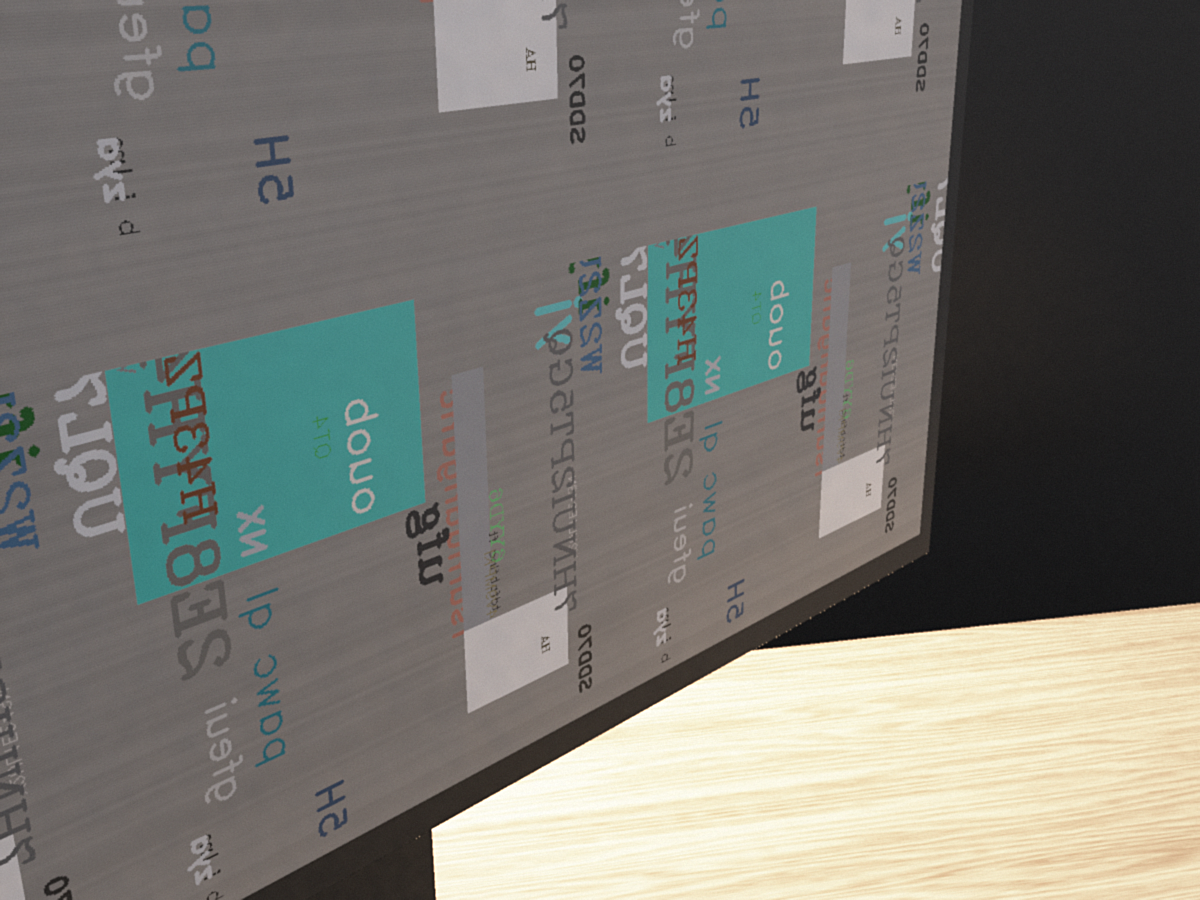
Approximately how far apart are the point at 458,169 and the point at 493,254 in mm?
25

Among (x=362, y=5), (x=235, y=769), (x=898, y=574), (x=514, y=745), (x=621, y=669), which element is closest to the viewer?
(x=362, y=5)

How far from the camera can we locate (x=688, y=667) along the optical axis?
0.46 m

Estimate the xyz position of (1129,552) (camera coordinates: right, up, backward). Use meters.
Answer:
(0.411, -0.079, -1.075)

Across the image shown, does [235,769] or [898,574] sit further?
[898,574]

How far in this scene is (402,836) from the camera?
0.39 metres

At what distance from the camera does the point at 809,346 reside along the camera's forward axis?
469 mm

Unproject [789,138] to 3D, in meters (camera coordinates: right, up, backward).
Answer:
(0.059, 0.097, -0.434)

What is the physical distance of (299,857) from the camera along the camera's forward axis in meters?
0.36

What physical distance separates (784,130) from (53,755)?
274 mm

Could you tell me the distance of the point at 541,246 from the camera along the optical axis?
36.9cm

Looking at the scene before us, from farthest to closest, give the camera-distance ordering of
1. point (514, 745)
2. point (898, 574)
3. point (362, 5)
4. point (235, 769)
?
point (898, 574) > point (514, 745) > point (235, 769) > point (362, 5)

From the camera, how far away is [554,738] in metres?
0.42

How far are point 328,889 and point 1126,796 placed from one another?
1.330ft

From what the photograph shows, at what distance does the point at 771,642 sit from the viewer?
3.409ft

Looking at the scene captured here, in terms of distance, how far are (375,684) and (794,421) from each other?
7.13 inches

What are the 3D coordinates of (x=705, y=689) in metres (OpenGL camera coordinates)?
(0.055, -0.126, -0.727)

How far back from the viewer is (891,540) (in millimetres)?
541

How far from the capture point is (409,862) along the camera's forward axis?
40.4 cm

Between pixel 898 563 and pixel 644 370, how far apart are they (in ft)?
0.62

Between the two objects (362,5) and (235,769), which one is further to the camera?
(235,769)

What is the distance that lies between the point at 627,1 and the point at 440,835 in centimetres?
38.5

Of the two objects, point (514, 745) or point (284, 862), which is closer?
point (284, 862)
